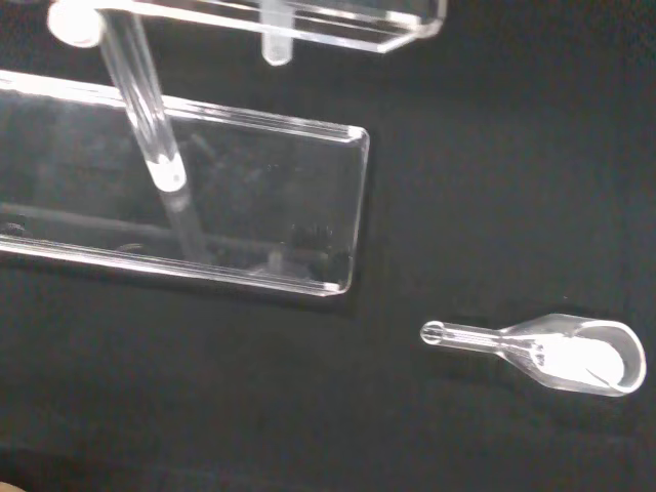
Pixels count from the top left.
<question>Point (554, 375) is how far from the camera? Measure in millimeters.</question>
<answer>Approximately 307 mm.</answer>
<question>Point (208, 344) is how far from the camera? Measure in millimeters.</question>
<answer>Approximately 302 mm.</answer>
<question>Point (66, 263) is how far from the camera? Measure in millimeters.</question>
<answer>Approximately 310 mm.</answer>
